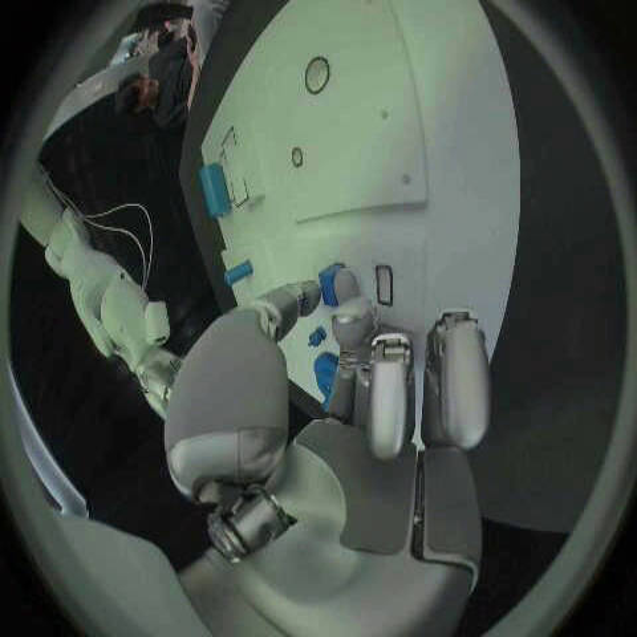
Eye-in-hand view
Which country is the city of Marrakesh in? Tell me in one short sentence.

Marrakesh is in Morocco.

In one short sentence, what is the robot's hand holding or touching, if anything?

It seems to be holding or touching a blue block.

Find the depth of the surface at (352, 238).

0.122 m, roughly.

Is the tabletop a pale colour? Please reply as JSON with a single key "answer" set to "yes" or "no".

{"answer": "yes"}

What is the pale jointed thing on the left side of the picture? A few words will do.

a robot arm

Depth estimate for the surface at (289, 275), please.

Maybe 0.190 m.

